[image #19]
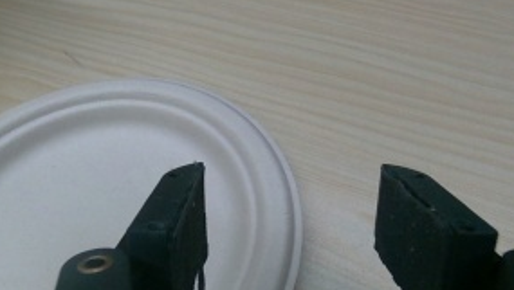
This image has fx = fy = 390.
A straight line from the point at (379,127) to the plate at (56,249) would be 0.162 metres long.
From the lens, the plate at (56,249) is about 0.162 metres away.
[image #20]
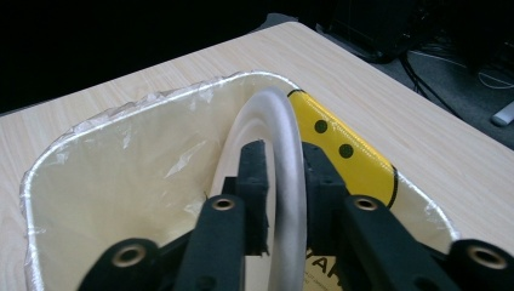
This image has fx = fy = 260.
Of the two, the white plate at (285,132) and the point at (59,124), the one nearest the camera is the white plate at (285,132).
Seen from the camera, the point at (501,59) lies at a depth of 1.655 metres.
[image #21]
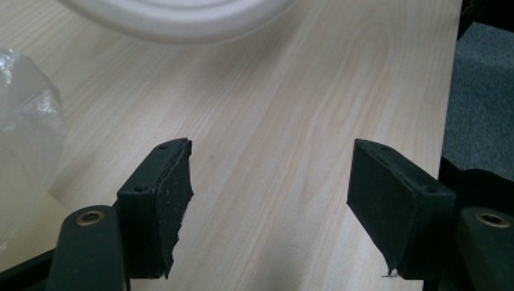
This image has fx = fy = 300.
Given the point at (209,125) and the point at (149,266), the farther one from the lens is the point at (209,125).
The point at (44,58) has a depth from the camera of 0.213 metres.
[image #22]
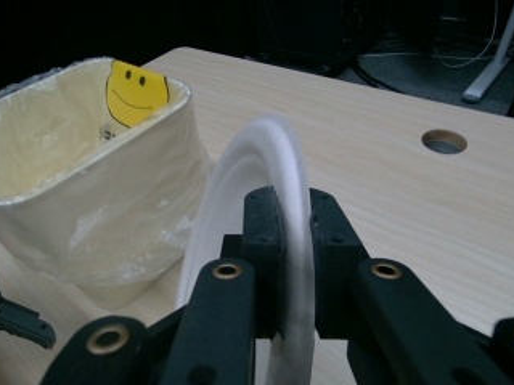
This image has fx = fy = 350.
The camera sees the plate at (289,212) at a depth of 0.086 metres.
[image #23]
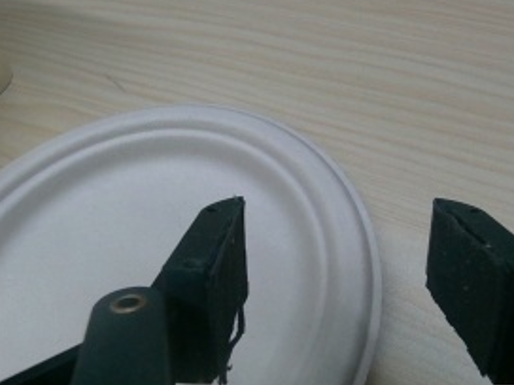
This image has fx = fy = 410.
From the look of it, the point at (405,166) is 0.174 metres from the camera.
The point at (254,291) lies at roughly 0.148 metres from the camera.
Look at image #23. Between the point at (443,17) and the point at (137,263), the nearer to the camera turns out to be the point at (137,263).
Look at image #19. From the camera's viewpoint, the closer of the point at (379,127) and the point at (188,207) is the point at (188,207).
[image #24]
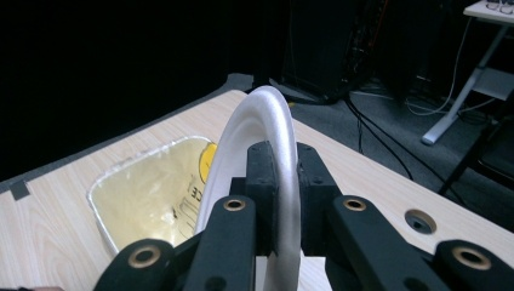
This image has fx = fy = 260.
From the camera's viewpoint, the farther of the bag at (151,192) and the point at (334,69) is the point at (334,69).
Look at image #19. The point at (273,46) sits 0.248 metres from the camera.
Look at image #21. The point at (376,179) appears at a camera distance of 0.088 metres.
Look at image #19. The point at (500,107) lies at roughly 0.209 metres from the camera.
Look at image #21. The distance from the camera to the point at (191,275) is 0.143 metres.
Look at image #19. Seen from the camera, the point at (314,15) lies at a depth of 0.268 metres.
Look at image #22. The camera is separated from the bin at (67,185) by 0.208 metres.
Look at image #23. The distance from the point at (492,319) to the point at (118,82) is 0.225 metres.
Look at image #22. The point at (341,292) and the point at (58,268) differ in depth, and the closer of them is the point at (341,292).
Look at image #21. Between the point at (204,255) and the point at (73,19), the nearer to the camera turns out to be the point at (204,255).
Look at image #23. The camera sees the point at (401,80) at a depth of 0.208 metres.
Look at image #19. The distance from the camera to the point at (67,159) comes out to 0.193 metres.
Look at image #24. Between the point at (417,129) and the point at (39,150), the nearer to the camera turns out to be the point at (39,150).
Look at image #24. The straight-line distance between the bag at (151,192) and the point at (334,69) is 1.609 metres.
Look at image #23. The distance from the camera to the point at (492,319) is 0.068 metres.
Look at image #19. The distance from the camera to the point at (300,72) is 0.230 metres.
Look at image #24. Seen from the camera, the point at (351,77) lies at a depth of 1.936 metres.
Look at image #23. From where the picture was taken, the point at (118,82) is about 0.240 metres away.
